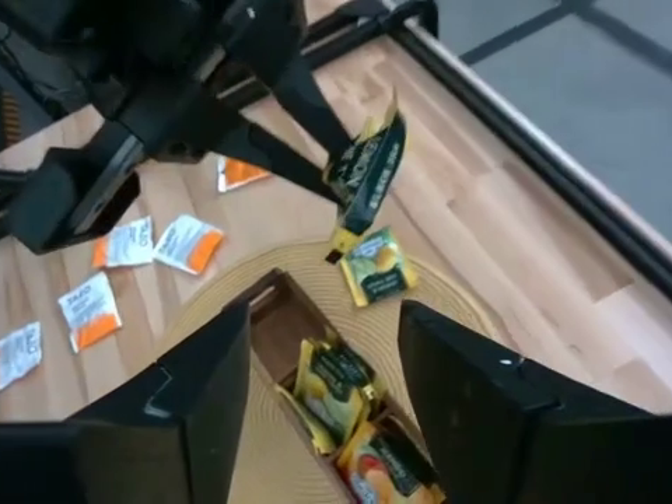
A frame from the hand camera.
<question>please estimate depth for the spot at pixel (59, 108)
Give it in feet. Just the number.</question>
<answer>5.4</answer>
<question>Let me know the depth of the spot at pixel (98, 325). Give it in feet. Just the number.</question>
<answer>1.6</answer>
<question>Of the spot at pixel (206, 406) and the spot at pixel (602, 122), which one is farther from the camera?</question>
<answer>spot at pixel (602, 122)</answer>
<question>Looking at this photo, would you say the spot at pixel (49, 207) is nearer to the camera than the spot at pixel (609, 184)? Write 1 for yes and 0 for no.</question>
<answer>1</answer>
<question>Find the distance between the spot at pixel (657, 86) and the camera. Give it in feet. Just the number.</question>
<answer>5.2</answer>
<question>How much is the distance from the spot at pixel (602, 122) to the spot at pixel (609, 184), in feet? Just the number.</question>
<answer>0.8</answer>
